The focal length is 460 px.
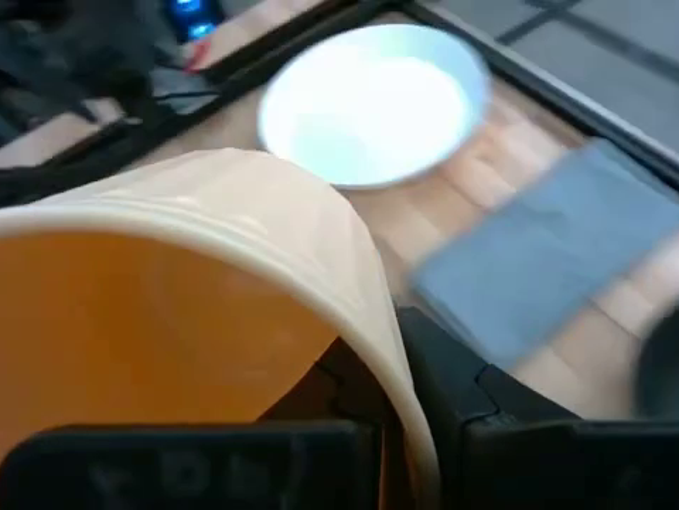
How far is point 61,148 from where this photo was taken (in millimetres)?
635

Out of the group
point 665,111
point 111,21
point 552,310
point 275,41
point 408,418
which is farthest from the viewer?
point 665,111

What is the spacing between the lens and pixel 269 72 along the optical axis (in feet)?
2.034

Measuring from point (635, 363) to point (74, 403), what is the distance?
0.965ft

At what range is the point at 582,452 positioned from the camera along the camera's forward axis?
0.036 m

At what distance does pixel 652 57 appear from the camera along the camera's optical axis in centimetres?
164.9

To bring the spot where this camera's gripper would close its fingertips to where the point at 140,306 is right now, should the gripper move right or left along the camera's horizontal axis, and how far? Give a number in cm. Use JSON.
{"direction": "left", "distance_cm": 7.2}

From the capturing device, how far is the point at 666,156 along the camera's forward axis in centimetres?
40.9

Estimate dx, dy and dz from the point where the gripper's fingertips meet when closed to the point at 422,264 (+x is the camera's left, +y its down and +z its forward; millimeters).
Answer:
(-61, -10, 310)

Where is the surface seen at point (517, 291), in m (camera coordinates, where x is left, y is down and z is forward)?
(-0.150, 0.030, 0.383)

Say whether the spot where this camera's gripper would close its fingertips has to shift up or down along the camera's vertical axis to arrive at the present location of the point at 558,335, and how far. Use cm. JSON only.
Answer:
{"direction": "down", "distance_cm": 4.7}

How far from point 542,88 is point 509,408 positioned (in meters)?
0.509

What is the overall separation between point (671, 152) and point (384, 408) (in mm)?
475

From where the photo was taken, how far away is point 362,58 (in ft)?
1.944

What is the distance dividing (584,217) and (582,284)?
2.65 inches

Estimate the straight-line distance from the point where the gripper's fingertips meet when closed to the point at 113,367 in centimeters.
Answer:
8.2

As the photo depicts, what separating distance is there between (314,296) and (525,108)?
1.652 feet

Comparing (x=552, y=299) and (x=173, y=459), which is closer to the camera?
(x=173, y=459)

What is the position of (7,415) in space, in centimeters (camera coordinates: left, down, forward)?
(7.8, 3.8, 11.1)

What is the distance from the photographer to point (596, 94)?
1.619 metres

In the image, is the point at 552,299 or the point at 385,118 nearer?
the point at 552,299

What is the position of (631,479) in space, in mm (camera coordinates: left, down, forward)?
(-23, 17, 35)

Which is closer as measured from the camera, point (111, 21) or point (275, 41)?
point (111, 21)

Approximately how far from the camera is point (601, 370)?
34.8 centimetres

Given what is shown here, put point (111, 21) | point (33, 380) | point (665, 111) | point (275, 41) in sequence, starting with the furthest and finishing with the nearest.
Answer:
point (665, 111) → point (275, 41) → point (111, 21) → point (33, 380)

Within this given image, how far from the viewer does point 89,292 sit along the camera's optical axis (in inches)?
4.83

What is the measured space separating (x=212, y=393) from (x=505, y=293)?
0.301 meters
